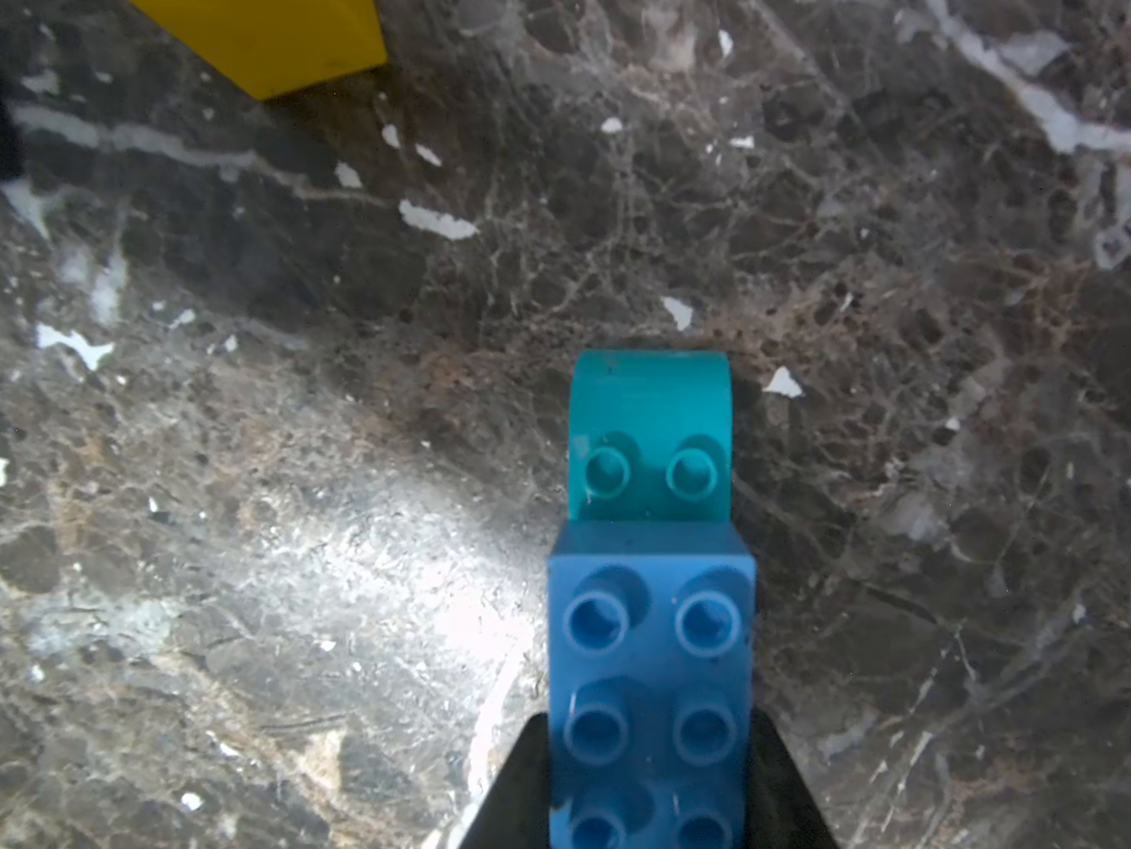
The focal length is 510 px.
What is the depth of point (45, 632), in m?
0.13
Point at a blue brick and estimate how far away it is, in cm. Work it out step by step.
Pixel: (648, 583)
Endpoints: (549, 705), (750, 705)
Apparent span = 750 - 549 = 201 px
True span ≈ 3.1 cm
Distance = focal length × true span / apparent span = 510 × 3.1 / 201 = 7.9 cm
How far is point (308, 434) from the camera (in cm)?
12.1
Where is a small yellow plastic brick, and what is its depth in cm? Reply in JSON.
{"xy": [283, 32], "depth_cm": 10.1}
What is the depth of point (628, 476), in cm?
9.5
